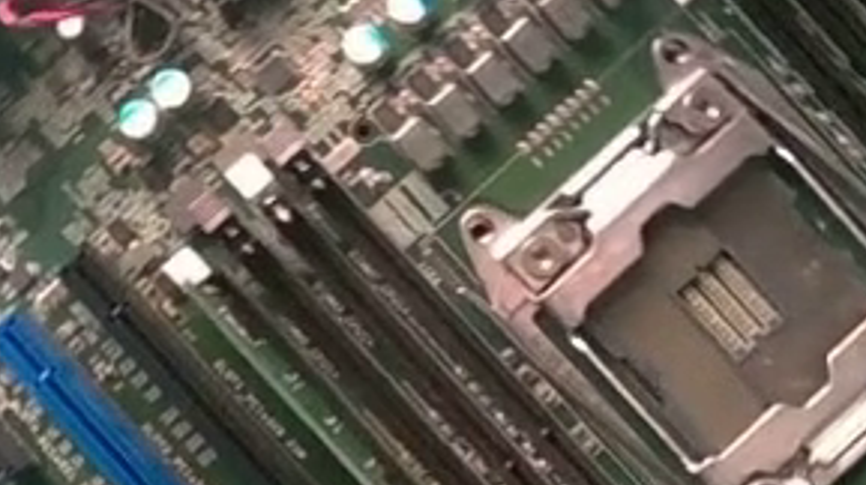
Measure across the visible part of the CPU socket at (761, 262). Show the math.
True span ≈ 7.3 cm
Edge pixels: (611, 413), (855, 169)
Span in pixels = √((855 - 611)² + (413 - 169)²) = 345 px
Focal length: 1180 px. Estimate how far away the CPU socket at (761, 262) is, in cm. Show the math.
Distance from the camera = focal length · true span / span in pixels = 1180 · 7.3 / 345 = 25.0 cm
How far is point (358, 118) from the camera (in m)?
0.255
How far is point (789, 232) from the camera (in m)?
0.251
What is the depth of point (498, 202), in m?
0.254
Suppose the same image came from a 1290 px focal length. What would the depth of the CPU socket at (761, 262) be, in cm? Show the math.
Distance from the camera = focal length · true span / span in pixels = 1290 · 7.3 / 345 = 27.3 cm
